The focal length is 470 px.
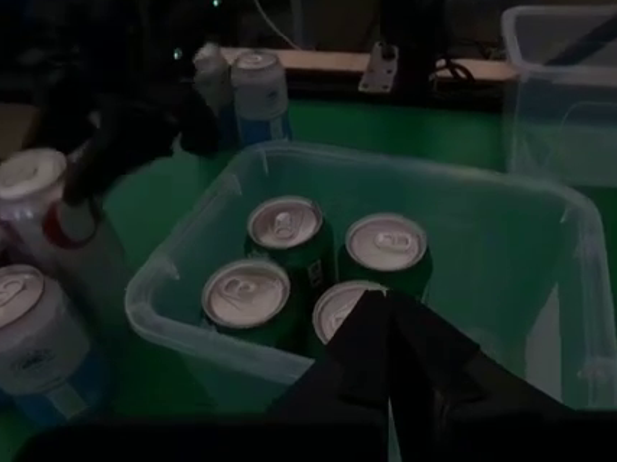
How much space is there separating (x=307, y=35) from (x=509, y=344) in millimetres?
2718

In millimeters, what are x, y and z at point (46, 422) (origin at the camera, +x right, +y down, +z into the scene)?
(-196, 144, 362)

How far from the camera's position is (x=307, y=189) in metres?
0.378

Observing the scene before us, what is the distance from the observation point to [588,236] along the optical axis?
10.96 inches

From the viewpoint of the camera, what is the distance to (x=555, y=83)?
452mm

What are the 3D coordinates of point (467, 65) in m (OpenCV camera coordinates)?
(0.249, -0.259, 0.716)

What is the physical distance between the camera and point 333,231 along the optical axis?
1.268 ft

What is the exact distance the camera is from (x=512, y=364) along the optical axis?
1.171 feet

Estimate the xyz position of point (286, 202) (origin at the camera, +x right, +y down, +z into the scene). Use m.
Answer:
(-0.016, -0.021, 0.355)

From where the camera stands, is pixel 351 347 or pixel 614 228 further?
pixel 614 228

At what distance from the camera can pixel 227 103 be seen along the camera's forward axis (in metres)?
0.619

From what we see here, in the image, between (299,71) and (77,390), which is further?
(299,71)

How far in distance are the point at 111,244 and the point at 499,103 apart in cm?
54.8

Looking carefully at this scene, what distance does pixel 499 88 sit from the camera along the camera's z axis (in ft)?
2.205

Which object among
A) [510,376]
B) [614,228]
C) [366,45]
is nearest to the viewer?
[510,376]

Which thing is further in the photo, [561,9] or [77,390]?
[561,9]

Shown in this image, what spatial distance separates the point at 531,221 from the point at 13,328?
351 mm

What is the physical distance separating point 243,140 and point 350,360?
0.579 metres

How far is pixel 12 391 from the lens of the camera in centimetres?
32.9

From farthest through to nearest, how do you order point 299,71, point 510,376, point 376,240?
point 299,71 → point 376,240 → point 510,376

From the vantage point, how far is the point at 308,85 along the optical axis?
746mm

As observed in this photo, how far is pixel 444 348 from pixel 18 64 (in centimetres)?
315.7

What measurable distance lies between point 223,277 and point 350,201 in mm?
121
